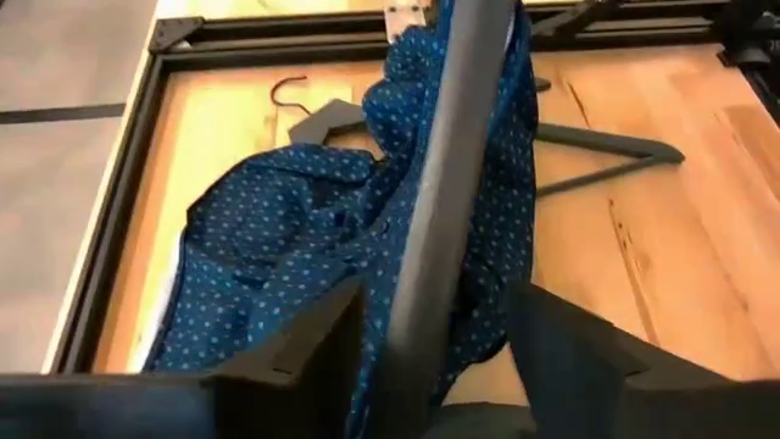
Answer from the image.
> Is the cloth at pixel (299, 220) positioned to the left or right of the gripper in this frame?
left
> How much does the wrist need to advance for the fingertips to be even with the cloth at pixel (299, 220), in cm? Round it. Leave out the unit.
25
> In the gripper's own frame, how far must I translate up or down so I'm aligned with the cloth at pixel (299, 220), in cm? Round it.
down: 7
